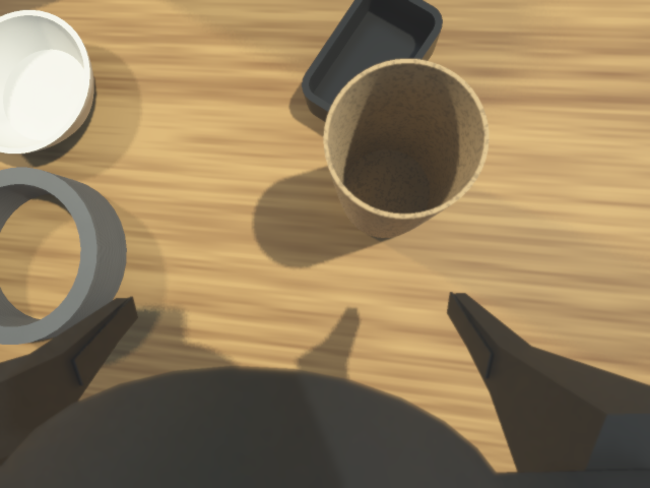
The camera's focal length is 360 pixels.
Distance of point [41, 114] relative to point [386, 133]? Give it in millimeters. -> 209
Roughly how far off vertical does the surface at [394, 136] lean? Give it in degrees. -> 1
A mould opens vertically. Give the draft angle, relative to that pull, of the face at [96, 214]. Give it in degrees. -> 0
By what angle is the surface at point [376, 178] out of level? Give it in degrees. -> 0
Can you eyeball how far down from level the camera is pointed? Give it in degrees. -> 83
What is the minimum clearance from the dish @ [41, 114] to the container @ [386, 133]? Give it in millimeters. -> 148
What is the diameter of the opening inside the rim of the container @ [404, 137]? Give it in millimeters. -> 47
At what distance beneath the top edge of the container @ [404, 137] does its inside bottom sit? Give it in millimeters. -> 81
